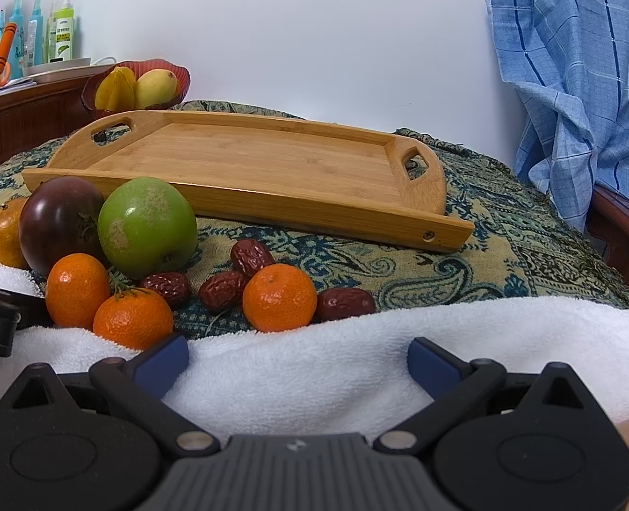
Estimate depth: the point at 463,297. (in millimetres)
Roughly 205 millimetres.
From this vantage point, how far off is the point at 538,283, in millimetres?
Somewhere near 225 millimetres.
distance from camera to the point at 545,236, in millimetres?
Looks like 309 millimetres.
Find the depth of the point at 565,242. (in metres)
0.304 metres, roughly.
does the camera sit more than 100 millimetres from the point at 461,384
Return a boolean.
false
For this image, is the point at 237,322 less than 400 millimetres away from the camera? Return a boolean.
true
